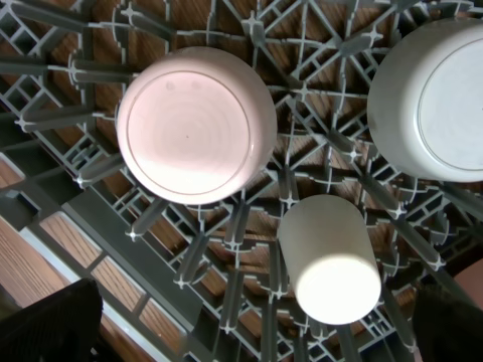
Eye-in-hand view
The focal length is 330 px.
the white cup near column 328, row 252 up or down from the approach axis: Down.
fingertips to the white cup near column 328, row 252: 12 cm.
